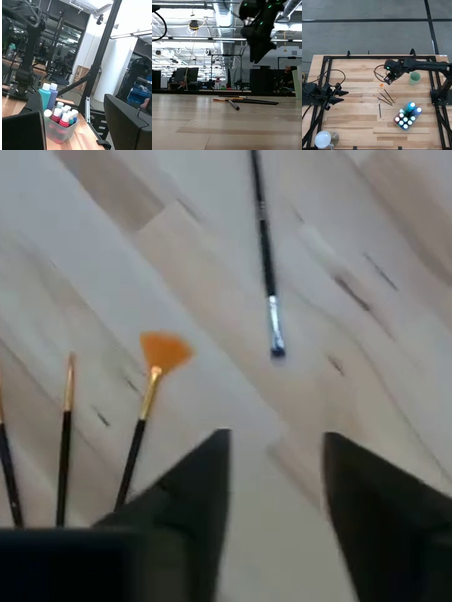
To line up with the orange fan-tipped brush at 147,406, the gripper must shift left.
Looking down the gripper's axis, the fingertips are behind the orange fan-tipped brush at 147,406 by 5 inches.
